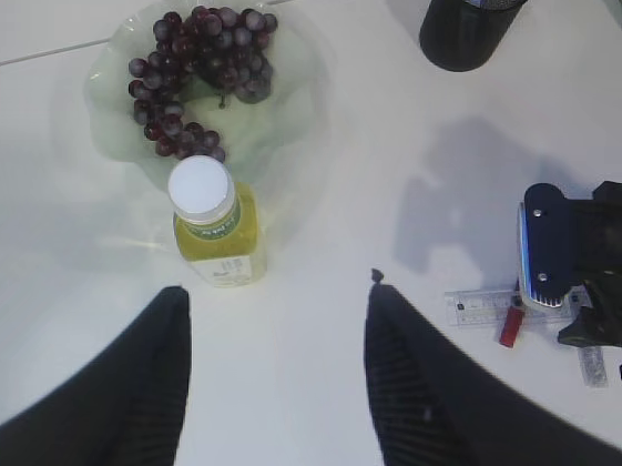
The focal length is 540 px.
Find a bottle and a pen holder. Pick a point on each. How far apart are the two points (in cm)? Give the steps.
Bottle: at (216, 230), depth ≈ 36.2 cm
Pen holder: at (460, 33), depth ≈ 53.0 cm
Difference in the image plane ≈ 28.1 cm
Depth difference = 53.0 − 36.2 = 16.8 cm
Distance = √(difference in the image plane² + depth difference²) = √(28.1² + 16.8²) = 32.7 cm
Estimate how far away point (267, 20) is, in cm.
53.8
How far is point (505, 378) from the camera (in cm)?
48.1
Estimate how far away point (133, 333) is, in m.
0.10
